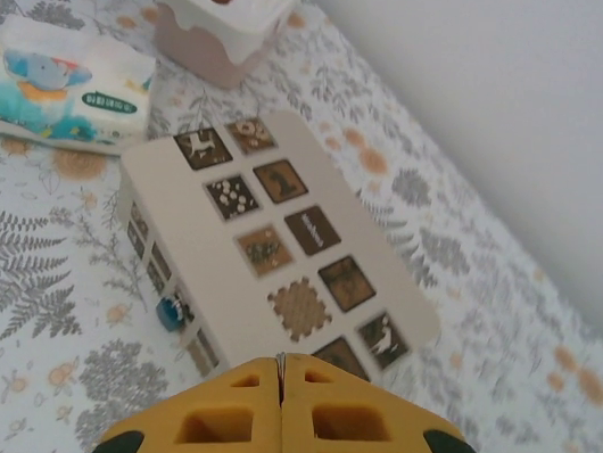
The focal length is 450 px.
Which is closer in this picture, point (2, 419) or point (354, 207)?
point (2, 419)

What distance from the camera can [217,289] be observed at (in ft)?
1.021

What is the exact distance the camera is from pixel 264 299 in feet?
1.055

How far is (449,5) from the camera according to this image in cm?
60.1

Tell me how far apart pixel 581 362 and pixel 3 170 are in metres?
0.648

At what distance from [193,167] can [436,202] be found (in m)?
0.345

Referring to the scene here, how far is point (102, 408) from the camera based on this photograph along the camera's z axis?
321 millimetres

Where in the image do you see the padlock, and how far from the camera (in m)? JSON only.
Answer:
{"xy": [173, 313], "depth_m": 0.339}

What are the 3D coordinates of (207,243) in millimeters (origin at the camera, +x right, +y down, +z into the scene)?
(-69, 12, 326)

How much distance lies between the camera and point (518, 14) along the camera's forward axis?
1.792 ft

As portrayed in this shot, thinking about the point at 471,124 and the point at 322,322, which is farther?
the point at 471,124

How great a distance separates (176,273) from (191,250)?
1.9cm

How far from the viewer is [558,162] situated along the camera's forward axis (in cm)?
57.5

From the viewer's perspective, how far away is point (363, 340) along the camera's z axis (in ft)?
1.107

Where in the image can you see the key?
(280, 359)

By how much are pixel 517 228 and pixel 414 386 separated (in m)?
0.325

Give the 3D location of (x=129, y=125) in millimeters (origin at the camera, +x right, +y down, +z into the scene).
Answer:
(-154, -90, 390)

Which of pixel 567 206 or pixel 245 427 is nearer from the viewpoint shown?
pixel 245 427

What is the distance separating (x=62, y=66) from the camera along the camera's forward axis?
37.6 centimetres
